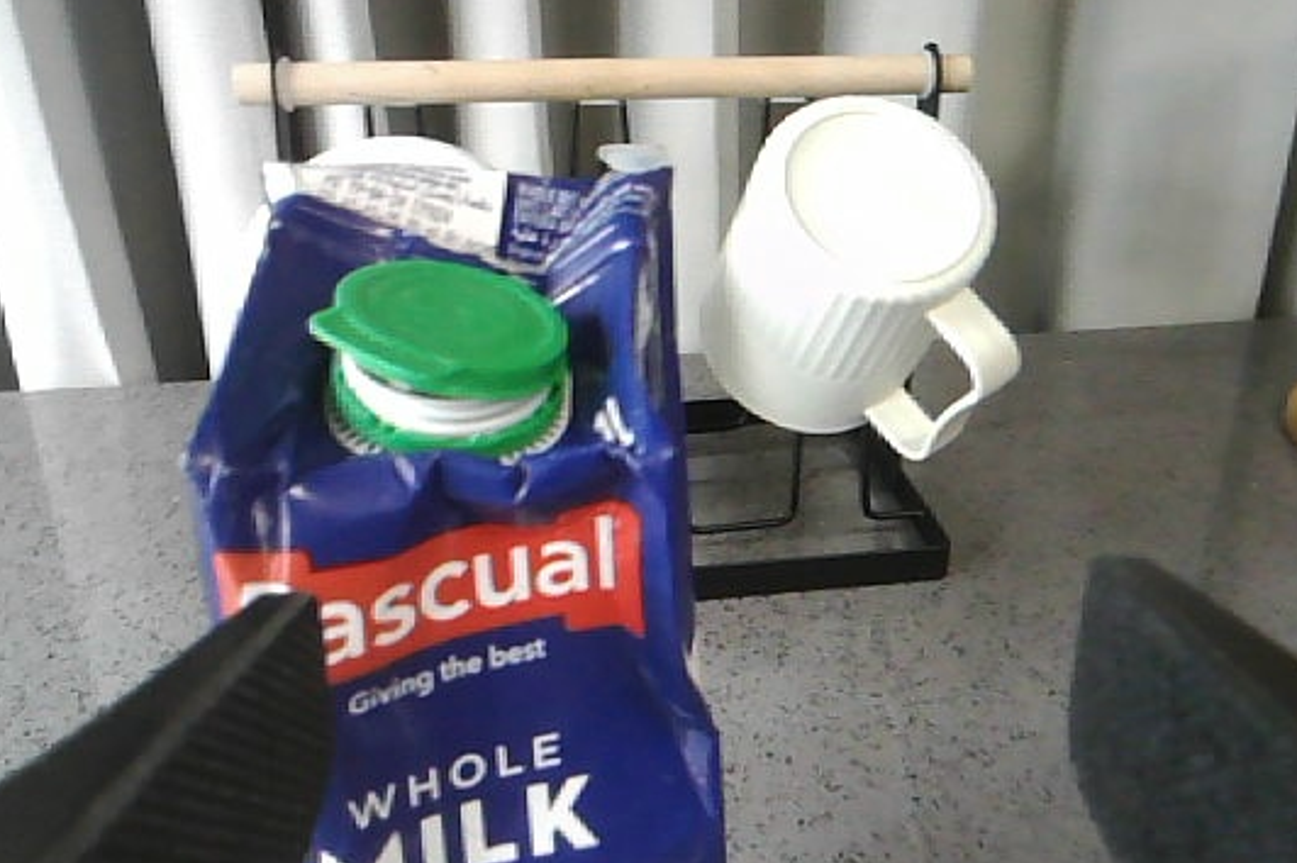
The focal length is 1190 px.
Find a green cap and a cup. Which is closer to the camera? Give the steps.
Green cap: pixel (442, 330), depth ≈ 15.0 cm
Cup: pixel (859, 235), depth ≈ 35.2 cm
Comparison: 15.0 < 35.2
Closer: green cap
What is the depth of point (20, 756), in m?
0.345
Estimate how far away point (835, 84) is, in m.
0.408
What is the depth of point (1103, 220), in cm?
64.4
